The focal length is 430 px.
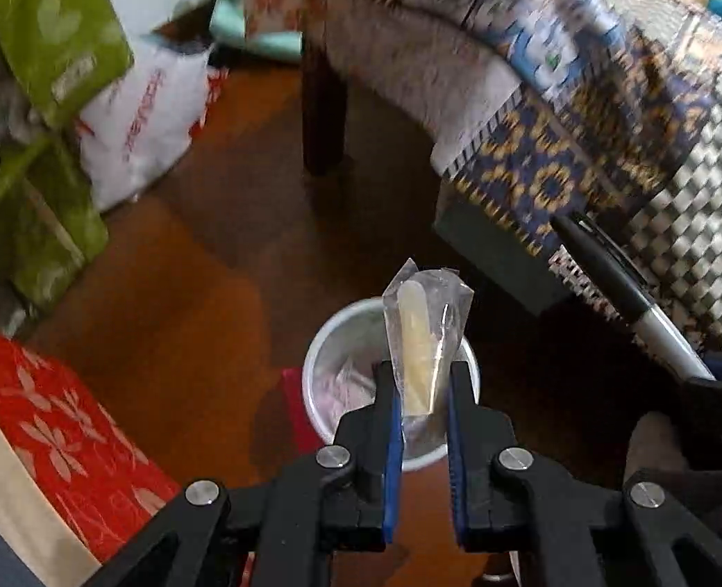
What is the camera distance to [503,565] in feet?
1.647

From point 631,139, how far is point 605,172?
0.128 feet

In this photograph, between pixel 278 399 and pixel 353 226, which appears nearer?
pixel 278 399

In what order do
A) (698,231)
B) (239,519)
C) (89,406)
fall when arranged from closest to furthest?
1. (239,519)
2. (698,231)
3. (89,406)

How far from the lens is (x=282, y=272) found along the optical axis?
0.670 meters

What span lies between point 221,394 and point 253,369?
0.061 meters

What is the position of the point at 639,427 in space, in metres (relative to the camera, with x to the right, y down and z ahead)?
(0.462, 0.239, 0.590)

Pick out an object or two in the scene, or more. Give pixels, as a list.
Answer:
- clear wrapper [423,333]

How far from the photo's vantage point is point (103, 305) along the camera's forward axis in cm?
62.6

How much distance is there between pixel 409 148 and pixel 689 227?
1.884ft

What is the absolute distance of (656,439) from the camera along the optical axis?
21.83 inches

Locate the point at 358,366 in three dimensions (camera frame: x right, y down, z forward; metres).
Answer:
(-0.005, 0.100, 0.583)

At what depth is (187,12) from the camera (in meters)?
0.816

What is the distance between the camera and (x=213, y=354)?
61.6cm

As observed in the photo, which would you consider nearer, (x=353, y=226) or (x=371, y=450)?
(x=371, y=450)

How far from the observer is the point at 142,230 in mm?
679

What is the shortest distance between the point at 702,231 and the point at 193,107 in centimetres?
79.8

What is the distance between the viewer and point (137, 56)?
546 millimetres
